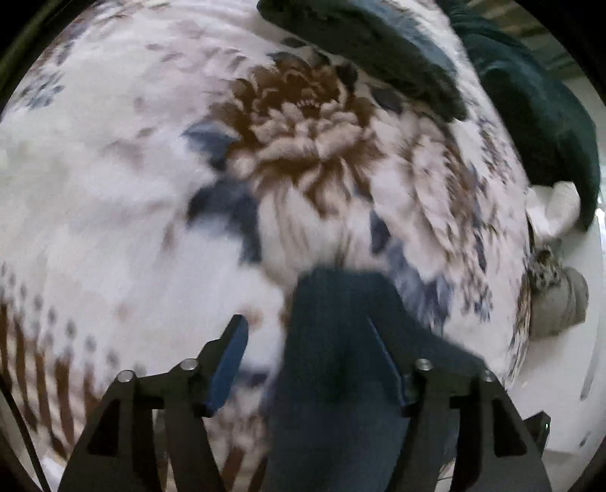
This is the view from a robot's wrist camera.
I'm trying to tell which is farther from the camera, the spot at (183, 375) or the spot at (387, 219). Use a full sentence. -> Of the pair the spot at (183, 375) and the spot at (387, 219), the one farther out is the spot at (387, 219).
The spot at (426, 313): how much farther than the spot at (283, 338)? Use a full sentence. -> The distance from the camera to the spot at (426, 313) exceeds that to the spot at (283, 338) by 6.5 centimeters.
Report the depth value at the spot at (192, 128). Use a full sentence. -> Along the camera's viewing axis, the spot at (192, 128) is 14.1 centimeters out.
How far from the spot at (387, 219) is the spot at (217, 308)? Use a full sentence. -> The estimated distance from the spot at (387, 219) to the spot at (217, 308) is 16.3 centimeters.
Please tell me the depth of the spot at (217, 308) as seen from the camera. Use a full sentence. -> Along the camera's viewing axis, the spot at (217, 308) is 14.7 centimeters out.
